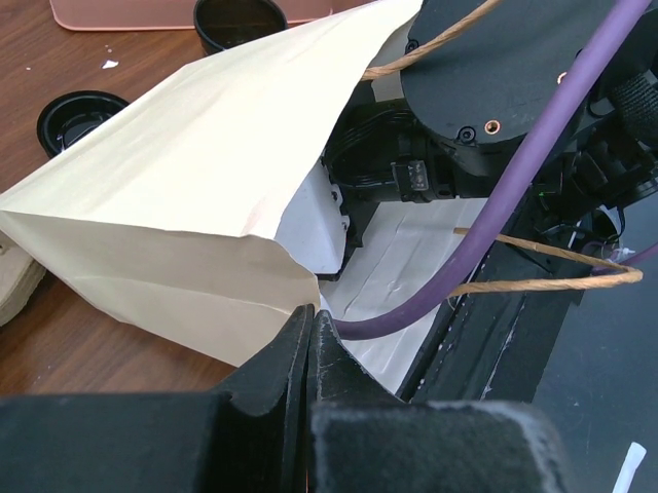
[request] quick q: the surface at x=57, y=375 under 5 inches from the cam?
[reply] nope
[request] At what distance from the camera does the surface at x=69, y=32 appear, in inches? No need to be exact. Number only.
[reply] 18
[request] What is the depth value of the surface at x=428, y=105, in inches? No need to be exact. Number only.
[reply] 5
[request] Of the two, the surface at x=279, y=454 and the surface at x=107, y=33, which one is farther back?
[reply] surface at x=107, y=33
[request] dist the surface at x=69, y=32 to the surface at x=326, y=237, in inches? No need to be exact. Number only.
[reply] 18
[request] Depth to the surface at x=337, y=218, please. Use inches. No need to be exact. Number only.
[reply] 8
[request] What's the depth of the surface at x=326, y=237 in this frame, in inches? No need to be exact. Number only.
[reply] 7
